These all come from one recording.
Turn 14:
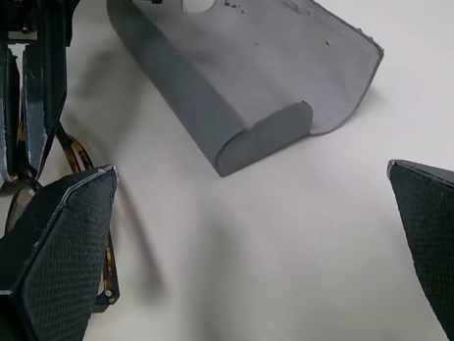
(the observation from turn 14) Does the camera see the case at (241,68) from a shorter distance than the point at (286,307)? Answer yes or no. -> no
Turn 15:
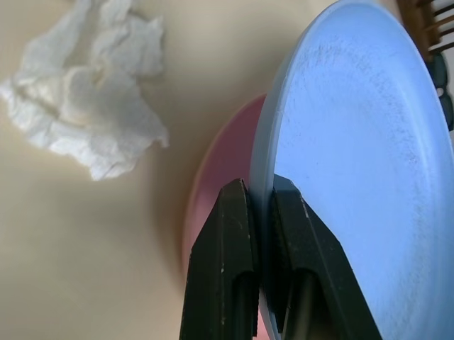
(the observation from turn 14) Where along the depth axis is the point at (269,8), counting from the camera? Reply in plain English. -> The depth of the point at (269,8) is 251 millimeters.
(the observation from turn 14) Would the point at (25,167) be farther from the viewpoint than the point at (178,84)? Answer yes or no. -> no
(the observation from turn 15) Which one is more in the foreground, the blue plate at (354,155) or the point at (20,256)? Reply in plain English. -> From the camera's viewpoint, the closer of the blue plate at (354,155) and the point at (20,256) is the point at (20,256).
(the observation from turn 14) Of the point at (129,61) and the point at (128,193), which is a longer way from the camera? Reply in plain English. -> For the point at (129,61) versus the point at (128,193), the deeper object is the point at (129,61).
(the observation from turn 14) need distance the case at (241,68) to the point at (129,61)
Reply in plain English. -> The distance separating the case at (241,68) and the point at (129,61) is roughly 75 millimeters.
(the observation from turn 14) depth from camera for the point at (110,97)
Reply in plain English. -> In camera coordinates, the point at (110,97) has a depth of 233 millimeters.
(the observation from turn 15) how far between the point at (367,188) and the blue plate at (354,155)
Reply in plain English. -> The distance separating the point at (367,188) and the blue plate at (354,155) is roughly 22 millimeters.
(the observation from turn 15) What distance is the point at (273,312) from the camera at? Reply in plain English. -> Looking through the camera, the point at (273,312) is about 72 millimeters away.
